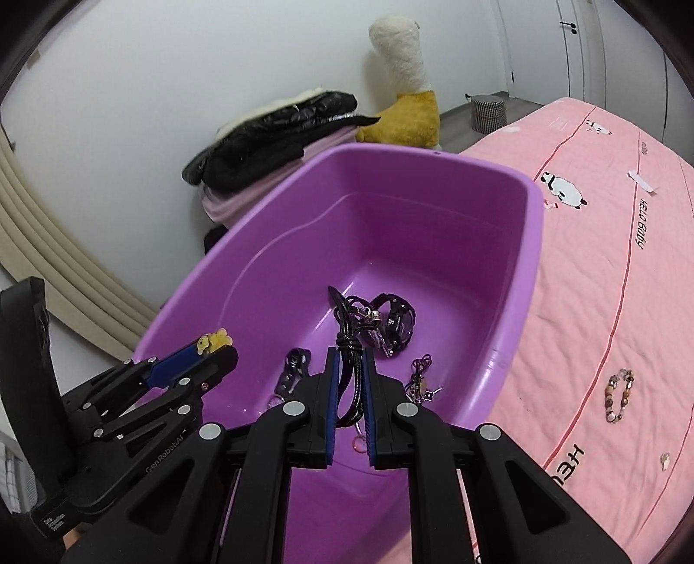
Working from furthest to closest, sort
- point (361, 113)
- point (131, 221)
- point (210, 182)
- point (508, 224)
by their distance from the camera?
point (361, 113) > point (131, 221) > point (210, 182) > point (508, 224)

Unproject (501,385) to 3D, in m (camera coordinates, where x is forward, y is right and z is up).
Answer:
(0.109, 0.074, -0.044)

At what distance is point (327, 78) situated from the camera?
3.684 ft

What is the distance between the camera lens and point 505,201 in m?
0.21

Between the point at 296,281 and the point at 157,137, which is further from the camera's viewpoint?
the point at 157,137

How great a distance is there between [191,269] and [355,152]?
1.43 meters

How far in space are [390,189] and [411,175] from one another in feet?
0.13

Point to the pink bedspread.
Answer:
(607, 260)

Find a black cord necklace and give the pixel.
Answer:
(353,373)

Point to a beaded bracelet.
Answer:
[619, 395]

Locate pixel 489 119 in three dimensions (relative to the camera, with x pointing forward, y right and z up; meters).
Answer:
(1.330, 0.963, 1.205)

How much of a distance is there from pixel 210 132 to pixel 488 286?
52.89 inches

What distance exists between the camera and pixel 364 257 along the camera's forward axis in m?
0.40

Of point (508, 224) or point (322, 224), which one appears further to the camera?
point (322, 224)

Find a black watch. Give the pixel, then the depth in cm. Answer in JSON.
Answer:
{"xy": [397, 322], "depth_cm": 29.1}

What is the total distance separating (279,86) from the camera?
1.02 m

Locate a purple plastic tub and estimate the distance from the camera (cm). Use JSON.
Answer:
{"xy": [433, 165], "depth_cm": 23.9}

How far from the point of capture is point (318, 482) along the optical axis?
0.25 meters

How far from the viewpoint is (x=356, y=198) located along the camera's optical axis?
12.96 inches

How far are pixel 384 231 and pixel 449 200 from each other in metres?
0.11

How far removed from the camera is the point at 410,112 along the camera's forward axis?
1.18m

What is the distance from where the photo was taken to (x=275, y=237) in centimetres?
27.9
